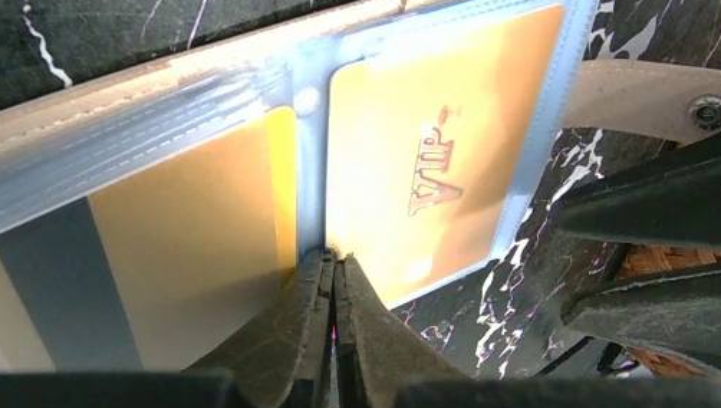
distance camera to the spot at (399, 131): 5.0 inches
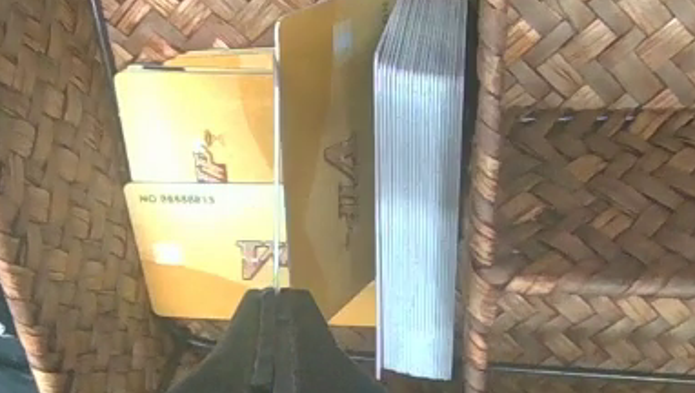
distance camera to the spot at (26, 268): 7.3 inches
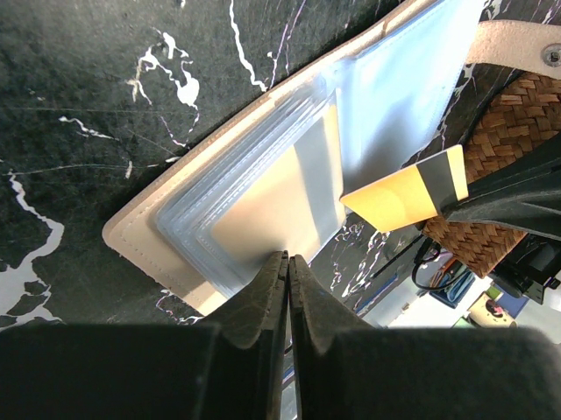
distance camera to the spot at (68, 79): 2.7 inches
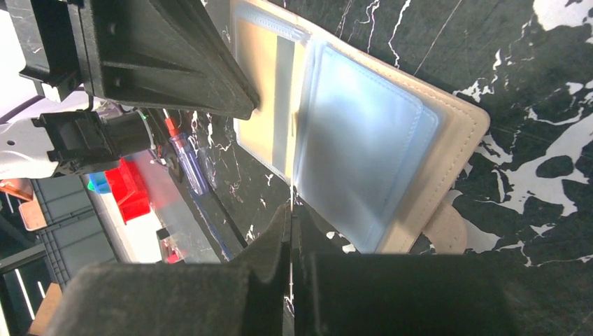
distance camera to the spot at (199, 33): 5.9 inches
